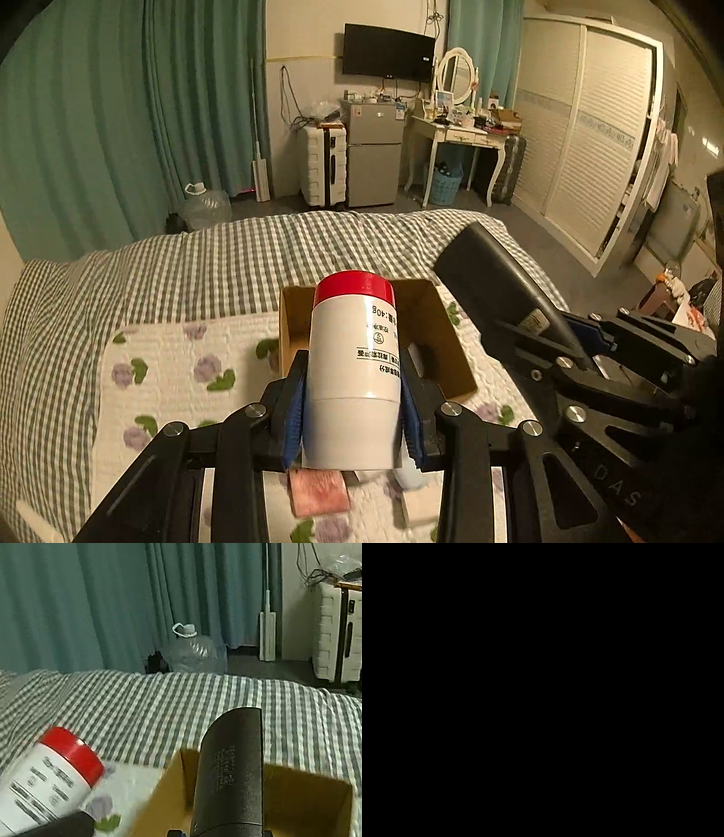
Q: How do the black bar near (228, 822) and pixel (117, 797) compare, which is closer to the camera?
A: black bar near (228, 822)
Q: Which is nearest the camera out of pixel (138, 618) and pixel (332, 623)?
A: pixel (332, 623)
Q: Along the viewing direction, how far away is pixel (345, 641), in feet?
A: 5.7
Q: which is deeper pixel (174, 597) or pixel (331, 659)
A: pixel (174, 597)
